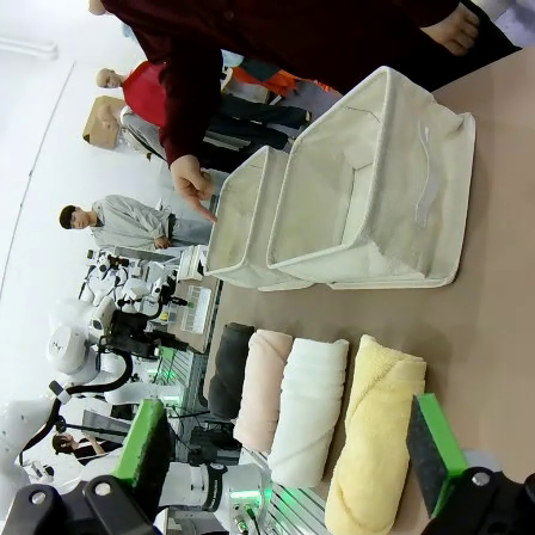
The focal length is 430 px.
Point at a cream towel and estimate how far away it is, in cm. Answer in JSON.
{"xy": [268, 346], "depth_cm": 73.0}
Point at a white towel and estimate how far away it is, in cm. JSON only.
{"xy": [315, 369], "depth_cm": 57.3}
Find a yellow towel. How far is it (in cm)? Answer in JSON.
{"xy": [371, 466], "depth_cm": 42.2}
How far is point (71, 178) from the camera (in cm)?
460.8
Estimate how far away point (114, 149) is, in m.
4.656
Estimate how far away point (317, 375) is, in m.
0.572
